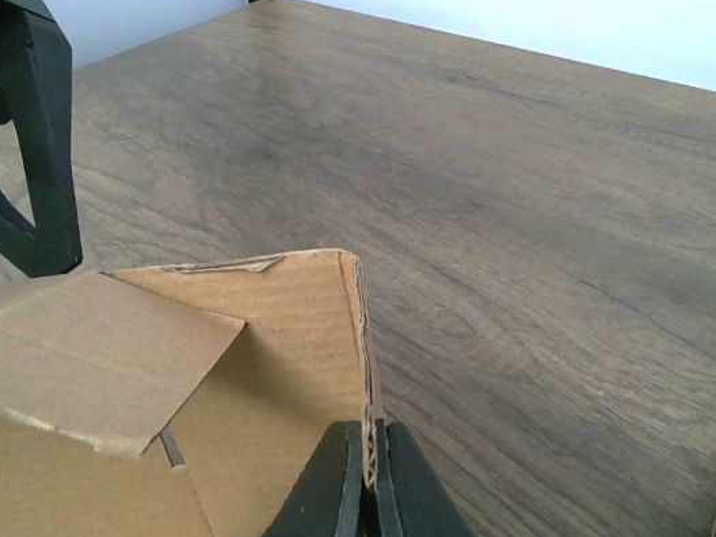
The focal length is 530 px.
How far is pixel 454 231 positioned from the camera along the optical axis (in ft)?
1.068

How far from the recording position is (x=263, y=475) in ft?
0.490

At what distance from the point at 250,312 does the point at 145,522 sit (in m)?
0.088

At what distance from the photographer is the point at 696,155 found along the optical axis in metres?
0.359

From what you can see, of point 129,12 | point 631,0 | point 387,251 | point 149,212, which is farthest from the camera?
point 129,12

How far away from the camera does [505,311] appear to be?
0.275 meters

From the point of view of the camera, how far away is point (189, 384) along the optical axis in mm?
102

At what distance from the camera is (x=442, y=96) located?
45.8 centimetres

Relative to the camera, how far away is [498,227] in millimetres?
324

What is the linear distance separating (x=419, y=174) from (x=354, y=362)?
10.48 inches

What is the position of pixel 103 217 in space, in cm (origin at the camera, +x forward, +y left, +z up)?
(37.3, 18.1, 3.6)

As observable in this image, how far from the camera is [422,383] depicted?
24.7 centimetres

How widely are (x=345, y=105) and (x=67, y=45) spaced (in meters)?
0.314

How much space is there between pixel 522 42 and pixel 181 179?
375 millimetres

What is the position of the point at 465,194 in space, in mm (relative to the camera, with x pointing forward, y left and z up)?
(351, -72, 49)

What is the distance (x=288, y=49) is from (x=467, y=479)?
507 mm

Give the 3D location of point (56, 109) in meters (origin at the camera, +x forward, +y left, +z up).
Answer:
(0.162, 0.094, 0.050)

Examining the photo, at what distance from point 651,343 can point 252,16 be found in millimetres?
626

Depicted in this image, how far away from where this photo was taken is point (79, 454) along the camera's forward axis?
0.150 m

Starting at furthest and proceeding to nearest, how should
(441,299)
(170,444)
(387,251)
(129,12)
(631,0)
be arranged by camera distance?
1. (129,12)
2. (631,0)
3. (387,251)
4. (441,299)
5. (170,444)

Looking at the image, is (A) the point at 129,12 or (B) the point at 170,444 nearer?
(B) the point at 170,444

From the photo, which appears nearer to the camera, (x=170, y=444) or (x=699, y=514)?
(x=170, y=444)

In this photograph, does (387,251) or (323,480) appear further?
(387,251)
